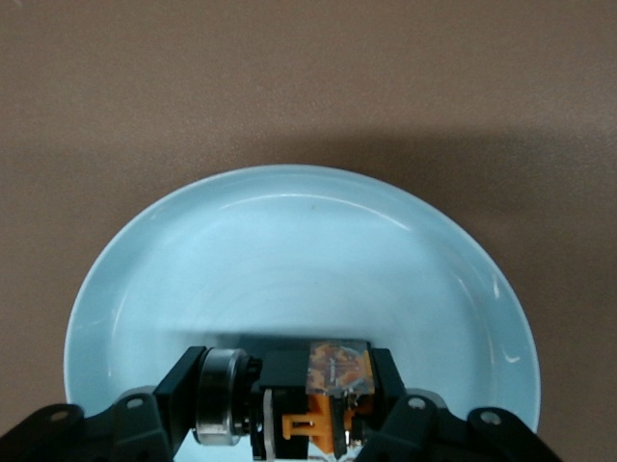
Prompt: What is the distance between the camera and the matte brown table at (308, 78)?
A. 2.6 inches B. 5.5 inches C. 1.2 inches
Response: B

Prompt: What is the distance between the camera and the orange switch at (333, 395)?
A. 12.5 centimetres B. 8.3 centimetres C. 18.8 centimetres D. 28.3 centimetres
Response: A

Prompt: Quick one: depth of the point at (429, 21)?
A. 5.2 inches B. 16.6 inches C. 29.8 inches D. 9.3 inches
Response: A

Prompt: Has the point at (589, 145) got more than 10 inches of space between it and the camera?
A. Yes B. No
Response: B

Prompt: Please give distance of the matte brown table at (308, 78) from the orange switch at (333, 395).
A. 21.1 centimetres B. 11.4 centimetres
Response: B

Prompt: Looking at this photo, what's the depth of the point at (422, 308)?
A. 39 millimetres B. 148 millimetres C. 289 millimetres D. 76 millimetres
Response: B

